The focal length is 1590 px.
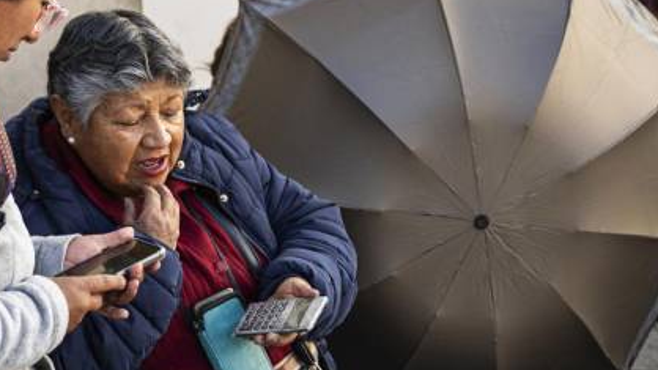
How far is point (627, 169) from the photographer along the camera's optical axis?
11.4 ft

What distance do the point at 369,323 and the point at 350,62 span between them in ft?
1.84

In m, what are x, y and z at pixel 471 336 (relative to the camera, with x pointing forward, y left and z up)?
(3.42, -0.30, -0.32)

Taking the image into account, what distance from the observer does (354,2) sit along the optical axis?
11.4 ft

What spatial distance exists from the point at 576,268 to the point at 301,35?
774 mm

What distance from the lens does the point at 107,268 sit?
2324 mm

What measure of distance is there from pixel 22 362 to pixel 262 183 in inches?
39.2

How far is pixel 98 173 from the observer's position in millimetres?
2844

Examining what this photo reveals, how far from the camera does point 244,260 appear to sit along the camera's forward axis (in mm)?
2896

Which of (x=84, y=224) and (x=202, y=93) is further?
(x=202, y=93)

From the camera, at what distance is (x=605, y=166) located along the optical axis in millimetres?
3429

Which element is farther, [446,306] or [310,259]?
[446,306]

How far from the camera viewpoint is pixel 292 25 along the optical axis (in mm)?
3488

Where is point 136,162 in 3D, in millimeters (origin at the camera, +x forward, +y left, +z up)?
(2797, 341, 39)

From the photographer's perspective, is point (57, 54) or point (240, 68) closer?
point (57, 54)

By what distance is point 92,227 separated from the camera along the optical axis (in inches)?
109

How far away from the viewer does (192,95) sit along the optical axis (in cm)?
331

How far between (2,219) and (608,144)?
1639mm

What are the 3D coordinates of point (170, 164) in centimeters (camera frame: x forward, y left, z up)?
(284, 28, 4)

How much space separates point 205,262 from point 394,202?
2.04 feet

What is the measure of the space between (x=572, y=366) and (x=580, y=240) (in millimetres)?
314
